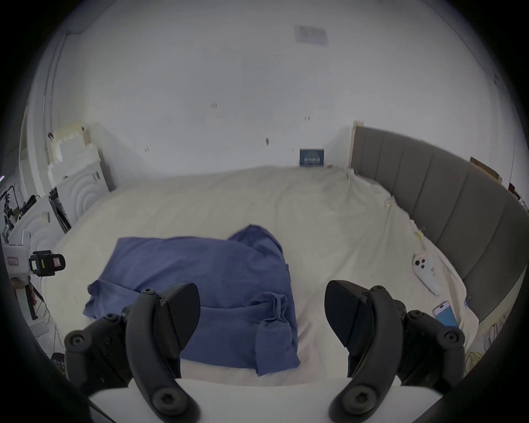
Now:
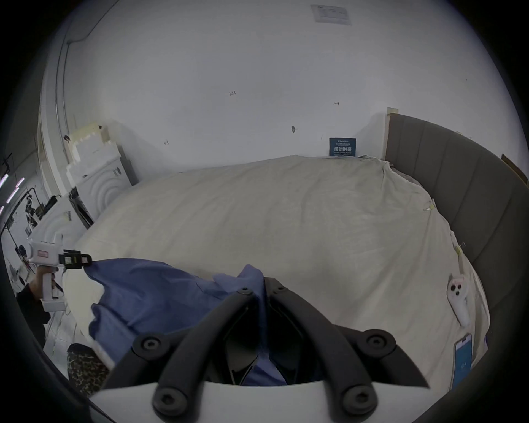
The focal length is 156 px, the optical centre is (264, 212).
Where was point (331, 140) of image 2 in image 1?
[302, 151]
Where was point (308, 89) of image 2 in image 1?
[283, 105]
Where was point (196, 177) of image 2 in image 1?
[175, 184]
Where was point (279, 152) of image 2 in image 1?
[253, 162]
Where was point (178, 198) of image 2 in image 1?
[160, 202]
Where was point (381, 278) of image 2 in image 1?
[347, 258]
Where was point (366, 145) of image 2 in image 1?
[333, 155]
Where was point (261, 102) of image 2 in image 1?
[240, 115]
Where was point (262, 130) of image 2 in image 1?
[238, 141]
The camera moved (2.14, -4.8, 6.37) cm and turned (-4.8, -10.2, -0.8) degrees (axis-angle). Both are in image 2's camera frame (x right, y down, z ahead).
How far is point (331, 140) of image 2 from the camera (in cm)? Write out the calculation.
Same point in image 1: (302, 151)
Lens distortion: too large to triangulate
Depth: about 85.1 cm
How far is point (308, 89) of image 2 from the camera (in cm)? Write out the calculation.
Same point in image 1: (283, 105)
Lens distortion: too large to triangulate
Depth: about 69.3 cm
